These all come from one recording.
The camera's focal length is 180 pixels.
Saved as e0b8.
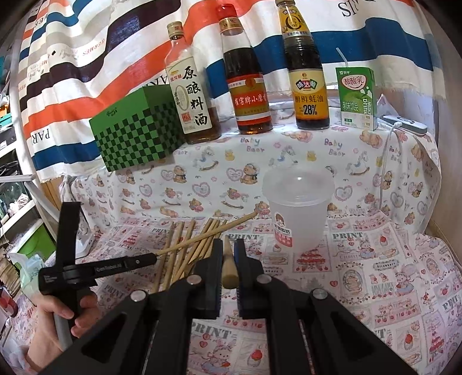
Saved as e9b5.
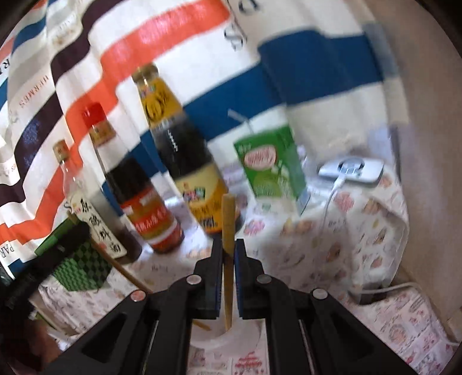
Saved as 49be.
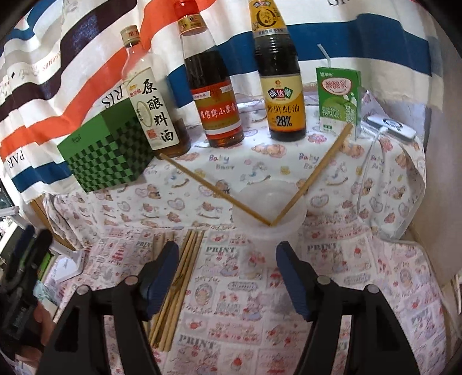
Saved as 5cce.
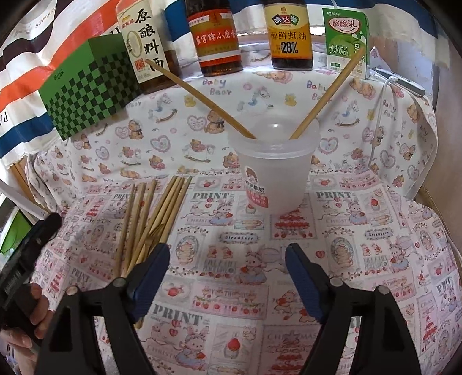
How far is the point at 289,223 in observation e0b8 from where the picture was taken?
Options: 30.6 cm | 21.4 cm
21.4 cm
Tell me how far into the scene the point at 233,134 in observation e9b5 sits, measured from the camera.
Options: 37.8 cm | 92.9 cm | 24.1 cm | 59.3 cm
24.1 cm
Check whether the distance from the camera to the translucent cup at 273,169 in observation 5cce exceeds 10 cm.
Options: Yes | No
Yes
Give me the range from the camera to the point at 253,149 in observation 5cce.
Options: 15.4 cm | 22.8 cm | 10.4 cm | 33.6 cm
15.4 cm
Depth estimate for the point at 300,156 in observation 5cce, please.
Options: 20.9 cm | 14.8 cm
14.8 cm
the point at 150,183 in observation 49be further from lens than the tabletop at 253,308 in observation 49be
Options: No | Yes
Yes
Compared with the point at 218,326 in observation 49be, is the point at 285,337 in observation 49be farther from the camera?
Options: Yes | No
No
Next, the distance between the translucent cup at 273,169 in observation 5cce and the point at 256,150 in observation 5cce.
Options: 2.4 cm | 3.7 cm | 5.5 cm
2.4 cm
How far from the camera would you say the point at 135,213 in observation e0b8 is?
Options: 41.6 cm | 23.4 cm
41.6 cm
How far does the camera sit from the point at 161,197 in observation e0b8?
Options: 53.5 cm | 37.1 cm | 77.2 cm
37.1 cm
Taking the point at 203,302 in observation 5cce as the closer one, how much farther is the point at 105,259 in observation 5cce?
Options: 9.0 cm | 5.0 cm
5.0 cm
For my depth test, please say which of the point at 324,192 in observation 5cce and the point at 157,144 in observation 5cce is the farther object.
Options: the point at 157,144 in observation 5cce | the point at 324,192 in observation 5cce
the point at 157,144 in observation 5cce
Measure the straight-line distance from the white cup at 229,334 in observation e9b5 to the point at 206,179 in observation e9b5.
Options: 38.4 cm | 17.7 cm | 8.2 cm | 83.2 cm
17.7 cm
